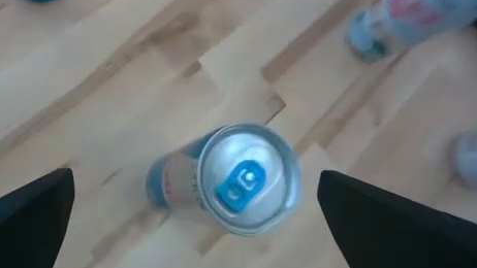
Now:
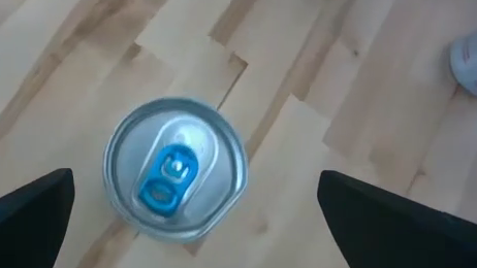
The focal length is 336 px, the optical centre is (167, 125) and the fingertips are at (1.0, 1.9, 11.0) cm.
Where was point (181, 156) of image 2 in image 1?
[254, 171]
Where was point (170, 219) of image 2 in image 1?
[237, 214]
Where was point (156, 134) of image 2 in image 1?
[239, 149]
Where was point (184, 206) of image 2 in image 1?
[248, 208]
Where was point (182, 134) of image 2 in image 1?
[257, 154]
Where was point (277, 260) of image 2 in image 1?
out of view
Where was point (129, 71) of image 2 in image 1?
[186, 84]
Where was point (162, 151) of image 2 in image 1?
[242, 162]
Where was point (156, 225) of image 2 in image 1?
[223, 217]
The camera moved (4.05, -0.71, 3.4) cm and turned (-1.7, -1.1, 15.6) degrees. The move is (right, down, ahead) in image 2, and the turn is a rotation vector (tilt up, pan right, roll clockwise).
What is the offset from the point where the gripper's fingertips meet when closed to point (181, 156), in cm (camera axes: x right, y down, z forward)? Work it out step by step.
Same point in image 1: (254, 171)
Lens distortion: small
Without the rotation = (254, 171) rotated by (1.7, 1.1, -15.6) degrees = (268, 135)
Disparity in x = 268 - 181 = 87 px
Pixels from centre = 268 - 167 = 101 px
Depth = (focal length * move right - pixels from centre * move ahead) / disparity = (336 * 4.05 - 101 * 3.4) / 87 = (1360.8 - 343.4) / 87 = 1017.4 / 87 = 11.7 cm
Right of the camera = (x - centre x) * depth / focal length = (181 - 167) * 11.7 / 336 = 0.5 cm
Down from the camera = (y - centre y) * depth / focal length = (156 - 125) * 11.7 / 336 = 1.1 cm
Offset = (right, down, depth) - fingertips = (0.5, 1.1, 11.7) - (1.0, 1.9, 11.0) = (-0.5, -0.8, 0.7) cm
Between the fingers? maybe
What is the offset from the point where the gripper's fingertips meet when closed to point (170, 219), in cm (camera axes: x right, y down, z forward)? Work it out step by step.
Same point in image 1: (237, 214)
Lens distortion: small
Without the rotation = (237, 214) rotated by (1.7, 1.1, -15.6) degrees = (263, 181)
Disparity in x = 263 - 170 = 93 px
Pixels from centre = 263 - 167 = 96 px
Depth = (focal length * move right - pixels from centre * move ahead) / disparity = (336 * 4.05 - 96 * 3.4) / 93 = (1360.8 - 326.4) / 93 = 1034.4 / 93 = 11.1 cm
Right of the camera = (x - centre x) * depth / focal length = (170 - 167) * 11.1 / 336 = 0.1 cm
Down from the camera = (y - centre y) * depth / focal length = (219 - 125) * 11.1 / 336 = 3.1 cm
Offset = (right, down, depth) - fingertips = (0.1, 3.1, 11.1) - (1.0, 1.9, 11.0) = (-0.9, 1.2, 0.1) cm
Between the fingers? maybe
